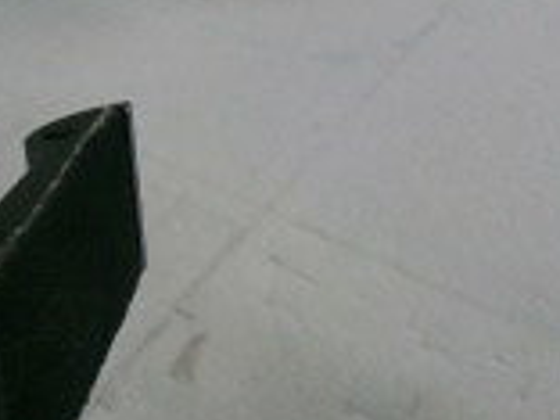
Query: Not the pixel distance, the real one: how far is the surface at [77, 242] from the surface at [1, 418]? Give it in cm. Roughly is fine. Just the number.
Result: 2
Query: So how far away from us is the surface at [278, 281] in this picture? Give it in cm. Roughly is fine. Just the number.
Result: 17
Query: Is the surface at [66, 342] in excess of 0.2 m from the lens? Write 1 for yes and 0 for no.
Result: 0
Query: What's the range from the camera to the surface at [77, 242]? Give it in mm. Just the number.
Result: 85
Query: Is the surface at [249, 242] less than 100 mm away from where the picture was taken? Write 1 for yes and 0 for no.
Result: 0
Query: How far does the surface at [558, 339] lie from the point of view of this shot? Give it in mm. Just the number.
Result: 155
